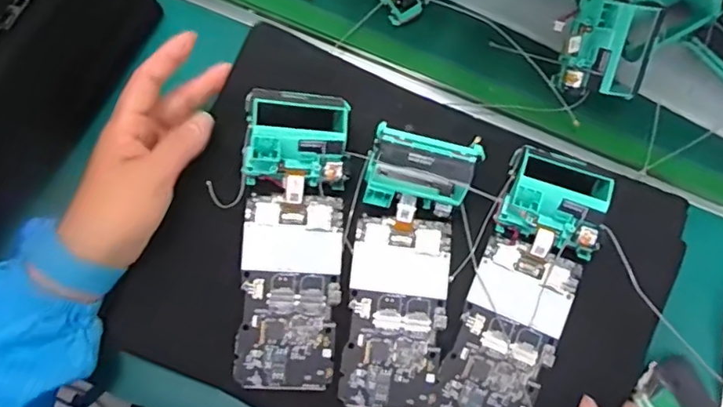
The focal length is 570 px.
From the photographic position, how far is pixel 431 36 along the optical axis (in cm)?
45.3

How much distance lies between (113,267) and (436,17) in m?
0.301

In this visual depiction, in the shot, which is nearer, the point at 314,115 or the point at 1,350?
the point at 1,350

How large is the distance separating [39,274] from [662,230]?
1.345 ft

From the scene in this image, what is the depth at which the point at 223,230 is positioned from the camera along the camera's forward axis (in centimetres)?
38.5

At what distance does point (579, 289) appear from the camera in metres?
0.392

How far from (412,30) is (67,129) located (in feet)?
0.899

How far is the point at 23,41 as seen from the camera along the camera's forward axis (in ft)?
1.147

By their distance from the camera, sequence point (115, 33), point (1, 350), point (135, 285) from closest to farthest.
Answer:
1. point (1, 350)
2. point (135, 285)
3. point (115, 33)

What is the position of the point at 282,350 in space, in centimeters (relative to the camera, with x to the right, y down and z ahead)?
(-5.3, 9.8, 37.9)

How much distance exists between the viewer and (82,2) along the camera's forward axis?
0.375 meters

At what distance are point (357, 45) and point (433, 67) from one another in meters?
0.063

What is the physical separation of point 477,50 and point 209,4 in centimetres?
23.3

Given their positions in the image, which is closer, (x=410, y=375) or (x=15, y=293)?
(x=15, y=293)

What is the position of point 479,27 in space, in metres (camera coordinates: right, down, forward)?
(0.093, -0.139, 0.449)

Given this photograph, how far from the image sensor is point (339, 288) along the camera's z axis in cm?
39.2

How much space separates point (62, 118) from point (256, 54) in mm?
149

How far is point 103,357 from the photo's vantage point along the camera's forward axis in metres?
0.380

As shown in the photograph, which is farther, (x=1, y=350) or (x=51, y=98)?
(x=51, y=98)

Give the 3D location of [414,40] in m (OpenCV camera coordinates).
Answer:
(0.042, -0.130, 0.453)

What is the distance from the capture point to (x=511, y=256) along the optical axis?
39.6 cm

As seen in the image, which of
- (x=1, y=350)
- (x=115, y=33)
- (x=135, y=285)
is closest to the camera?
(x=1, y=350)

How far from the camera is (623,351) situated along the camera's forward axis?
39.0cm
